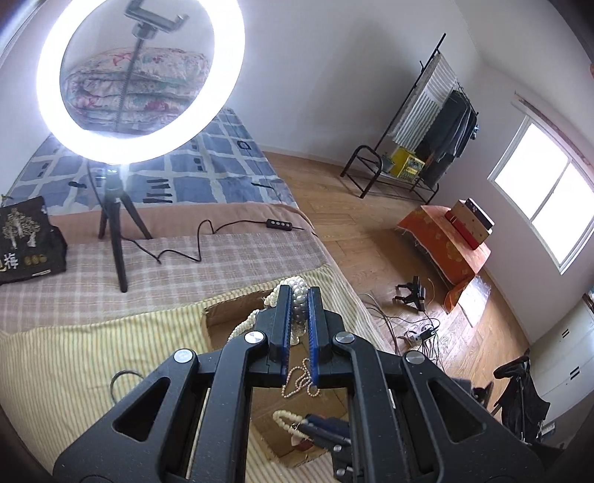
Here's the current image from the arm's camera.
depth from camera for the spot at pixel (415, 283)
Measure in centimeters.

106.4 centimeters.

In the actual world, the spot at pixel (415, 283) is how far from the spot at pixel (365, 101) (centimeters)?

158.4 centimeters.

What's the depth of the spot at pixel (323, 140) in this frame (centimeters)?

191.0 centimeters.

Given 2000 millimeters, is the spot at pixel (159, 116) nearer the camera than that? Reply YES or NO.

YES.

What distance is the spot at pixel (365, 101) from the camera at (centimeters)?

172.7 centimeters.

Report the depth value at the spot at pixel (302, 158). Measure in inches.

76.9 inches.

